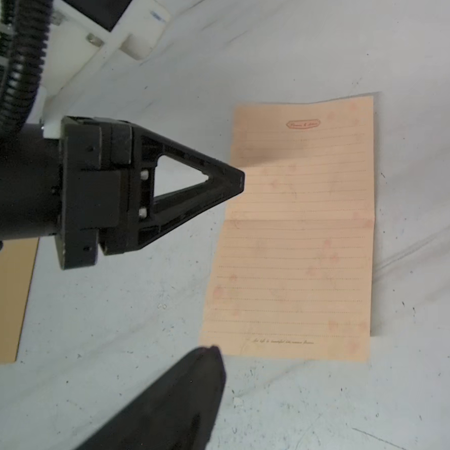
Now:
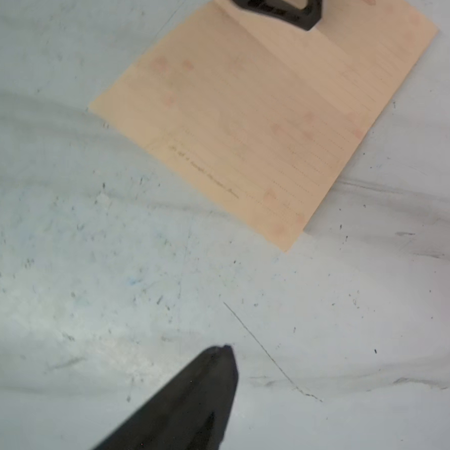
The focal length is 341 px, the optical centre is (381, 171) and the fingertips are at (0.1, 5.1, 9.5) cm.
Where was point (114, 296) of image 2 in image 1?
out of view
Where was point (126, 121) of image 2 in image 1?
[221, 344]
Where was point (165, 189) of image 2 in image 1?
[268, 367]
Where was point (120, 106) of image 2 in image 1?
[213, 336]
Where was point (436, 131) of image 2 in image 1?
[431, 163]
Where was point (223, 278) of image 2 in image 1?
[341, 408]
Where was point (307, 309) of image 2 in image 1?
[419, 393]
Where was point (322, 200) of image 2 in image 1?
[372, 297]
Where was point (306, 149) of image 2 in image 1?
[338, 269]
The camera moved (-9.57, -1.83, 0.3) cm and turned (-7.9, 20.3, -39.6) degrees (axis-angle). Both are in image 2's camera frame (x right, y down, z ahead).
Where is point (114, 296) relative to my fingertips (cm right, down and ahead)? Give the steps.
In image 1: out of view, so can't triangulate
Estimated depth ≈ 20.8 cm
Right of the camera ≈ -16.4 cm
Down from the camera ≈ 7.1 cm
From the fingertips = (right, down, depth) - fingertips = (-16.4, 7.1, 20.8) - (0.1, 5.1, 9.5) = (-16.5, 2.0, 11.3) cm
Would the fingertips close on that exact spot? no
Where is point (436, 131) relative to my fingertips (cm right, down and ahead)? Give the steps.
In image 1: (431, 163)
Lens distortion: small
With the camera's turn undone = (431, 163) rotated by (7.9, -20.3, 39.6) degrees = (328, 112)
Parallax in x = 328 - 436 = -108 px
Pixels from centre = 328 - 381 = -53 px
Depth = (focal length * move right - pixels from centre * move ahead) / parallax = (341 * (-9.57) - (-53) * 0.3) / (-108) = (-3263.37 - (-15.9)) / (-108) = -3247.47 / (-108) = 30.1 cm
Right of the camera ≈ 4.9 cm
Down from the camera ≈ -3.3 cm
From the fingertips = (right, down, depth) - fingertips = (4.9, -3.3, 30.1) - (0.1, 5.1, 9.5) = (4.8, -8.4, 20.6) cm
Would the fingertips close on that exact spot? no
